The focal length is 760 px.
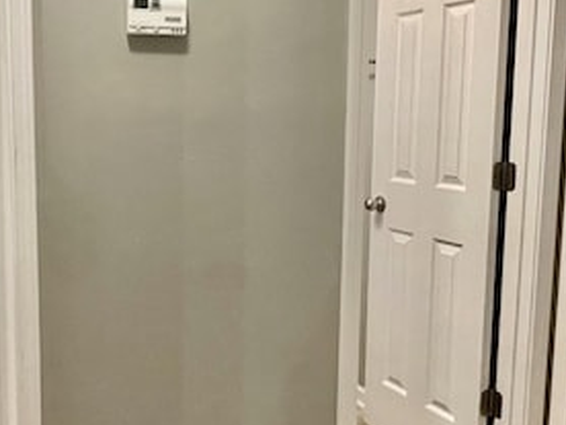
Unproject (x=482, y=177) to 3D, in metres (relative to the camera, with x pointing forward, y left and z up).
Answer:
(2.48, -0.61, 0.11)

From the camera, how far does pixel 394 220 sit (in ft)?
9.63

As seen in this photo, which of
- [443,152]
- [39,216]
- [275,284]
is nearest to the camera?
[39,216]

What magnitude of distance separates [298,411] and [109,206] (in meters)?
0.77

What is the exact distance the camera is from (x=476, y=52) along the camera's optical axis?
8.20 ft

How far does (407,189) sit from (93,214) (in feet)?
4.79

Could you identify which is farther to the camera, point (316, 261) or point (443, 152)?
point (443, 152)

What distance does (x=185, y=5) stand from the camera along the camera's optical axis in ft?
5.67

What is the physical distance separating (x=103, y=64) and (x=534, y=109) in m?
1.33

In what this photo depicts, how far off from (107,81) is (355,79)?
66 centimetres

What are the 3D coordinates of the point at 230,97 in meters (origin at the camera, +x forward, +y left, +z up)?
(1.83, 0.13, 0.28)

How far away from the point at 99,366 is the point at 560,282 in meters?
1.43

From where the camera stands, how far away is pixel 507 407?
250 centimetres

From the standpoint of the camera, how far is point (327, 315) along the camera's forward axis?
204 cm

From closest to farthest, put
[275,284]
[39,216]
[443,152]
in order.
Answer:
[39,216], [275,284], [443,152]

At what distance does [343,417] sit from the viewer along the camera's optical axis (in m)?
2.11

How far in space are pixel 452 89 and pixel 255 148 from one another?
1002 millimetres

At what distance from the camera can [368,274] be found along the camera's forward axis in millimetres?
3138

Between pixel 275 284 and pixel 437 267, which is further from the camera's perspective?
pixel 437 267

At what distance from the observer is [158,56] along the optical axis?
1725 mm

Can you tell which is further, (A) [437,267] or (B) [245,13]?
(A) [437,267]

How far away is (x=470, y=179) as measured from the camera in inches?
100

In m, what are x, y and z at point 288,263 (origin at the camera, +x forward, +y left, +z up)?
(1.96, -0.01, -0.13)
